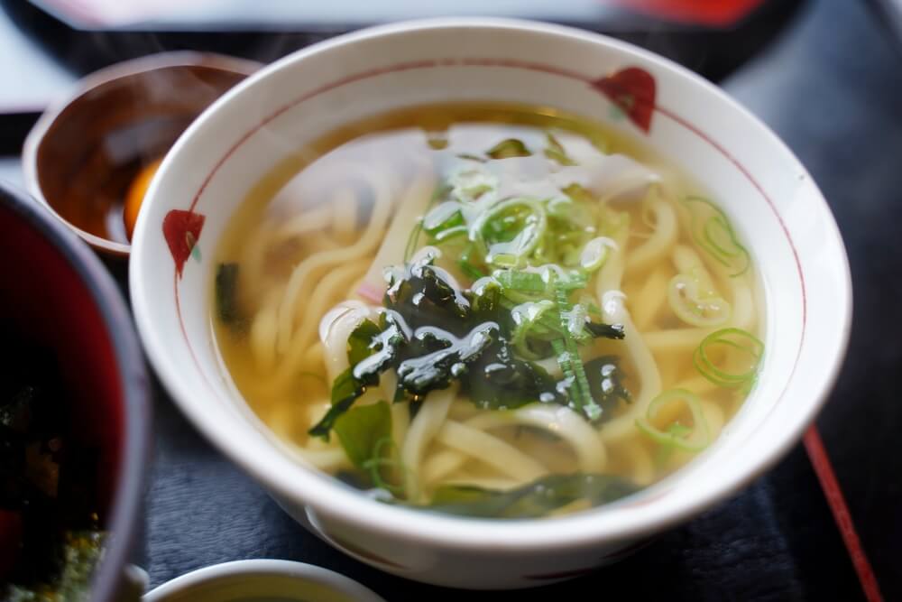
Input: wondering how long the leafy green vegetable at pixel (530,496) is
Output: 4.5 centimeters
Input: I need to know which is nearer the camera, the small round dish at pixel (118,136) or the leafy green vegetable at pixel (530,496).
Output: The leafy green vegetable
Input: How wide is the soup bowl of udon at pixel (487,295), so I know how far to open the claw?
Output: 16.7 centimeters
Input: Roughly how long would you say the sliced green onion at pixel (717,236) is?
Output: 2.4 centimeters
